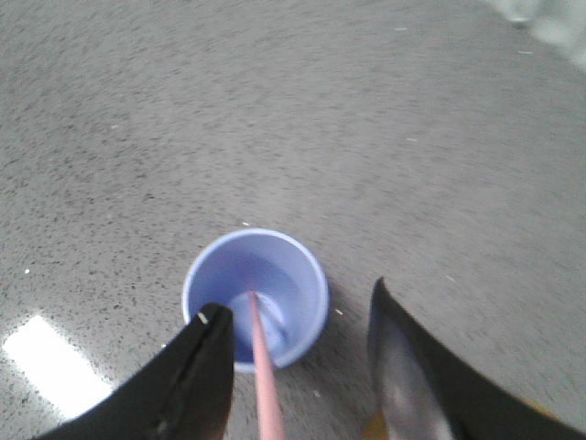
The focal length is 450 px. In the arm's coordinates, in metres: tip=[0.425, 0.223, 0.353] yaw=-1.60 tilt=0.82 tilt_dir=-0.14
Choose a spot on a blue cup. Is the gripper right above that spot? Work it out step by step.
Blue cup: pixel (263, 261)
Where the gripper would land: (280, 369)
Offset right in the picture: about -0.005 m
Offset up in the picture: about 0.076 m
Picture right, in the arm's axes = (cos(yaw), sin(yaw)) = (cos(-1.60), sin(-1.60)) = (-0.029, -1.000)
Picture up, in the arm's axes = (-sin(yaw), cos(yaw)) = (1.000, -0.029)
Move = offset right * picture right + offset up * picture up = -0.005 * (-0.029, -1.000) + 0.076 * (1.000, -0.029) = (0.076, 0.003) m
New position = tip + move = (0.425, 0.223) + (0.076, 0.003) = (0.501, 0.226) m
Distance to move = sqrt(0.076^2 + 0.003^2) = 0.076 m
Lined up (within 0.02 m)? 0.076 >= 0.02, so no
